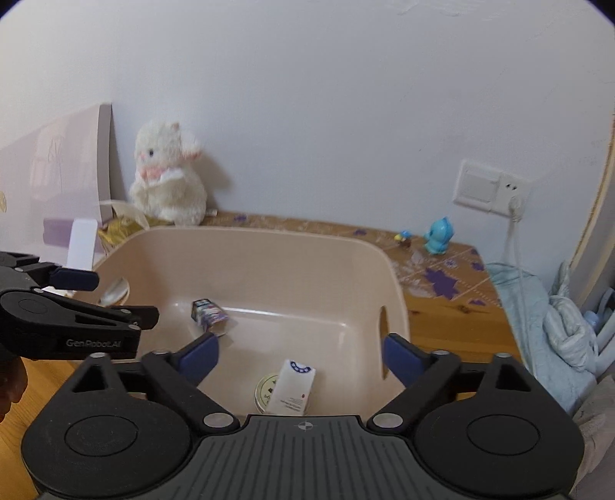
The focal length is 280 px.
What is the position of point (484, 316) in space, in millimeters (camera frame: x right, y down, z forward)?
(272, 69, 371)

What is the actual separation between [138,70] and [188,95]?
159mm

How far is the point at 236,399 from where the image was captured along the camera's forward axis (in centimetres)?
26.8

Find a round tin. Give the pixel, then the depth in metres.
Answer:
(267, 390), 0.255 metres

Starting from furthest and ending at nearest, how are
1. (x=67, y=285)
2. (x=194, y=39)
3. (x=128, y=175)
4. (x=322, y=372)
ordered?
(x=128, y=175) → (x=194, y=39) → (x=322, y=372) → (x=67, y=285)

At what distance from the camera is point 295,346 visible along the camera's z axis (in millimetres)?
326

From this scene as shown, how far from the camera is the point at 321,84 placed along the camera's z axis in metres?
0.427

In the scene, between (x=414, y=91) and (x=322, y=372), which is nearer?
(x=322, y=372)

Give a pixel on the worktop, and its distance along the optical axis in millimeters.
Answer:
(442, 308), 386 millimeters

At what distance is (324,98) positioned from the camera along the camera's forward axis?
443 mm

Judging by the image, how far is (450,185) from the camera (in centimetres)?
48.5

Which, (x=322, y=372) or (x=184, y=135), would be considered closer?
(x=322, y=372)

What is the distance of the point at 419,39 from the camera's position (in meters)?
0.339

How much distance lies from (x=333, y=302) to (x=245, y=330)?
0.368 feet

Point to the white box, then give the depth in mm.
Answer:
(294,387), 242 mm

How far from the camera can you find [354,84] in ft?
1.369

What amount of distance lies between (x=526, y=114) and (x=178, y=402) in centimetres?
62.9

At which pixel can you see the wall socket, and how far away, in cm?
(492, 187), 45.7 cm

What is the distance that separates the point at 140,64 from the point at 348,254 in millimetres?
606

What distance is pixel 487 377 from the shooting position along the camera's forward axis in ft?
0.227

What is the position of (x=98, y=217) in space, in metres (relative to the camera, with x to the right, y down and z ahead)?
(-0.504, -0.133, 0.566)
